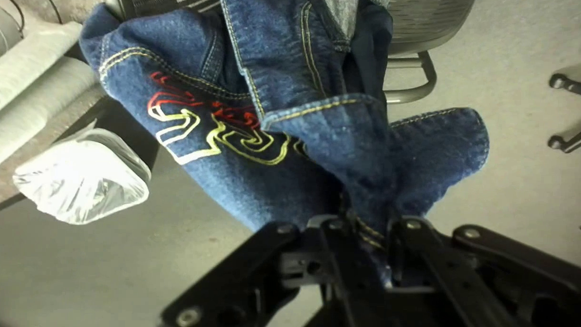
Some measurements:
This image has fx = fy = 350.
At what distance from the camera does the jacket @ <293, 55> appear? The camera is 0.166 m from the jacket @ <293, 55>.
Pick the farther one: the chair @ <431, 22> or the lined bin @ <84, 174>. It's the lined bin.
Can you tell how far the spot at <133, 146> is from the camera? 1.057 m.
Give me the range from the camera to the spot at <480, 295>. Roughly 0.083 m.
